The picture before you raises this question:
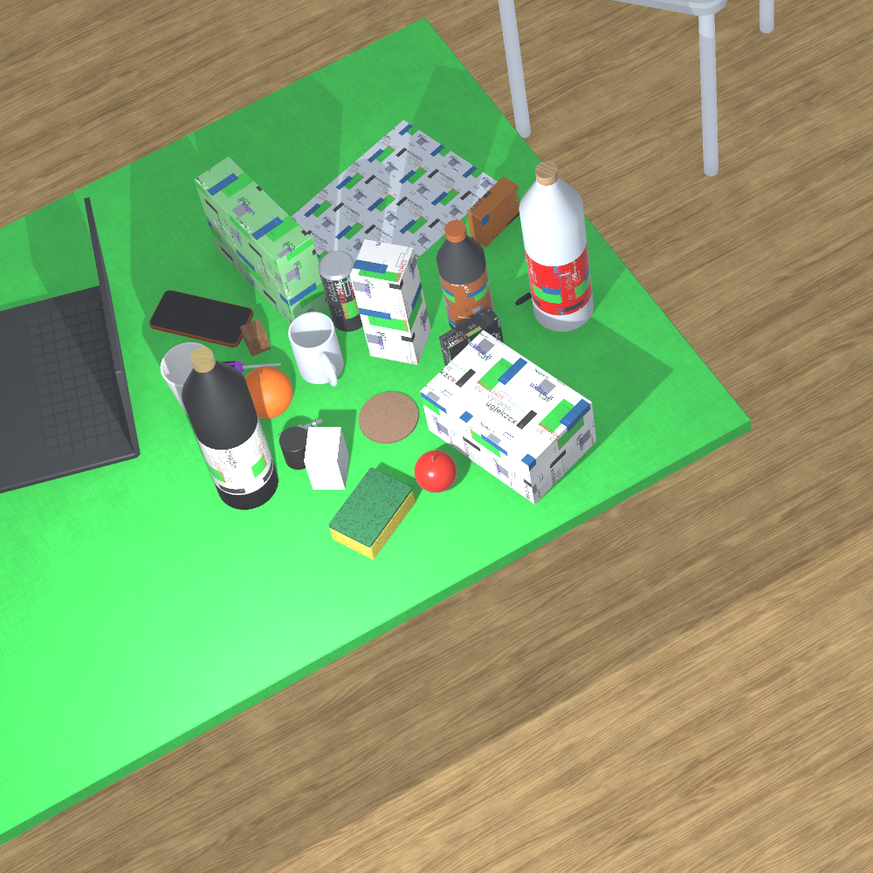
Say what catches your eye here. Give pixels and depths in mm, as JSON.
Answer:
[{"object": "sponge", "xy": [372, 512], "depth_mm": 3024}]

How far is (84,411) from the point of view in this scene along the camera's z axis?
3.211m

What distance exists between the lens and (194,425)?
2.948 metres

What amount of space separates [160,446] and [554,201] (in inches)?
26.67

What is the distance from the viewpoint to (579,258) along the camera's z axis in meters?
3.080

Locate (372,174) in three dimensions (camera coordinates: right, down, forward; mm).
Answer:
(-99, -406, 3410)

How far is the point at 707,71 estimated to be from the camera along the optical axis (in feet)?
12.969

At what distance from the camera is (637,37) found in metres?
4.413

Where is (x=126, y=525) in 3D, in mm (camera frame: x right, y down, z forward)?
(-438, 125, 3109)

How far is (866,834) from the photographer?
3.434m

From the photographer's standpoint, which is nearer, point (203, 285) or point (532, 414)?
point (532, 414)

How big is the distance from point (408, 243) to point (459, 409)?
1.312ft

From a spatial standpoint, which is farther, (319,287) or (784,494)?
(784,494)

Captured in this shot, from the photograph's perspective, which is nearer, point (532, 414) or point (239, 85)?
point (532, 414)

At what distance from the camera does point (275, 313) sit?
10.772 feet

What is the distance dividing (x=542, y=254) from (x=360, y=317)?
0.320 m

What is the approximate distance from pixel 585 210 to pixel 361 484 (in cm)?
129.7

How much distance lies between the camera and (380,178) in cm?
340.3
